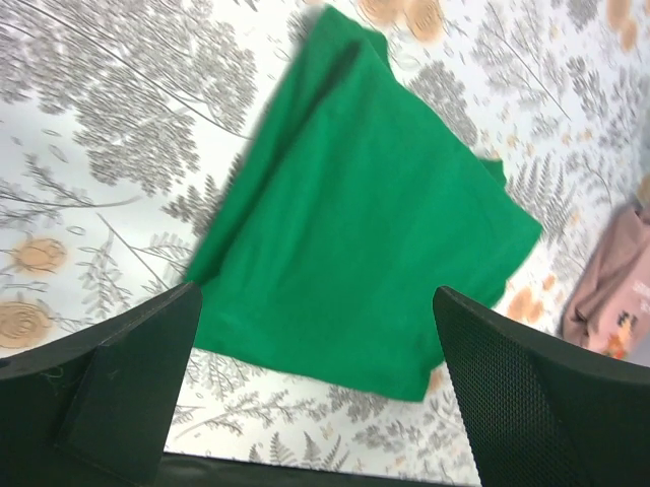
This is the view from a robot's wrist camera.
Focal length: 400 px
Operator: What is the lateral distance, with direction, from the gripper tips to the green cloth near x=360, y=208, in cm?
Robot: right 3.0
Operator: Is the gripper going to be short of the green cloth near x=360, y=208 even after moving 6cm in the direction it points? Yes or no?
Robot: Yes.
